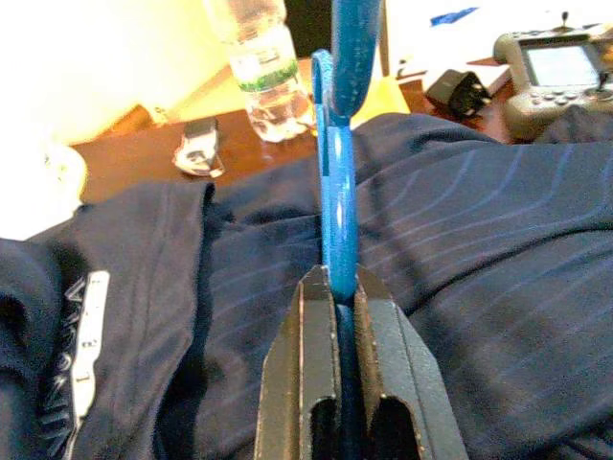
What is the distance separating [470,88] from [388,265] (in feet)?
0.989

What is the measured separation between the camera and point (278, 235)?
0.206 metres

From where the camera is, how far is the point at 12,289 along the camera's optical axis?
0.169 m

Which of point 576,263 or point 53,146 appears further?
point 53,146

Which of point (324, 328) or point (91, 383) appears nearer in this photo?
point (324, 328)

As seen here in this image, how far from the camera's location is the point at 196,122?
1.808 ft

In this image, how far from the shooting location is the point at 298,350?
7.5 cm

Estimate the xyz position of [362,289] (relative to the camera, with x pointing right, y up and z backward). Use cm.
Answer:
(1.3, -1.4, -9.0)

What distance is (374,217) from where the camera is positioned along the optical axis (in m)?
0.196

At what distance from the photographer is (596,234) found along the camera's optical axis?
15.7cm

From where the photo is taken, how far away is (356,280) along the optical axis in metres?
0.094

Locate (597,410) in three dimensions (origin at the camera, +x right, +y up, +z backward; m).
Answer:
(0.082, -0.051, -0.111)

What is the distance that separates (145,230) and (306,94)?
0.331 metres

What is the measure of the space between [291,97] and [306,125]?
42mm

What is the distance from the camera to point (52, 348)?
179 millimetres

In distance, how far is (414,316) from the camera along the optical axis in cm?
15.3

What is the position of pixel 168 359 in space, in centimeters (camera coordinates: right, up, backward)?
(-5.8, -5.4, -16.1)

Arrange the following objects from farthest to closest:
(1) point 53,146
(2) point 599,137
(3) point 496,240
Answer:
1. (1) point 53,146
2. (2) point 599,137
3. (3) point 496,240

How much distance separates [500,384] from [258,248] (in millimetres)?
122

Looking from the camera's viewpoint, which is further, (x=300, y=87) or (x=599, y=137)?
(x=300, y=87)

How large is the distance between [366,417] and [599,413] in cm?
8.4

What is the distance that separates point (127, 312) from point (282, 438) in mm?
143

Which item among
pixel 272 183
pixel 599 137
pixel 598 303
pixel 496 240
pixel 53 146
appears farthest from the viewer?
pixel 53 146
